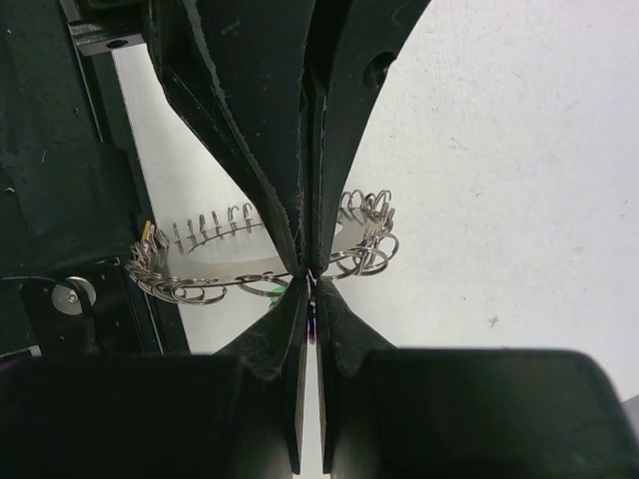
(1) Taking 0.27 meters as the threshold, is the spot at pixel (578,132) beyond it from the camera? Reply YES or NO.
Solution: YES
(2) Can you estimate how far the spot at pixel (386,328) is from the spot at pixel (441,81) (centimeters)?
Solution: Somewhere around 24.9 centimeters.
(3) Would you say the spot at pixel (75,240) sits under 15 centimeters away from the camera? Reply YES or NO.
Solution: NO
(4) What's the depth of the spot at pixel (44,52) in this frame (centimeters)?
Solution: Around 27.8 centimeters.
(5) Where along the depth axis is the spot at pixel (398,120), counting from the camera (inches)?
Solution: The camera is 14.5 inches from the spot at pixel (398,120).
